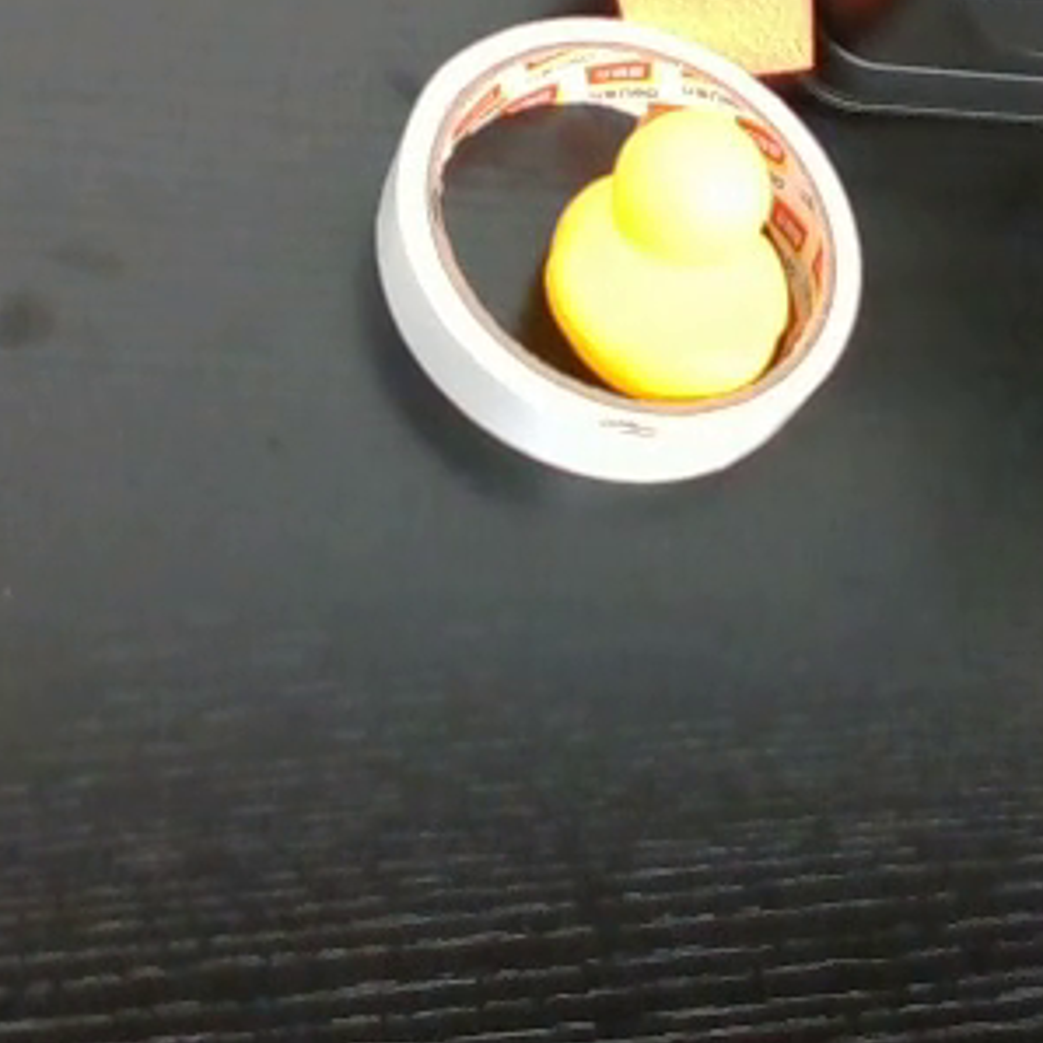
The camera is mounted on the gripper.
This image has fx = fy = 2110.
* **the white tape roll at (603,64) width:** 9.4 cm
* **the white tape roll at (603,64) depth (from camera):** 43.8 cm
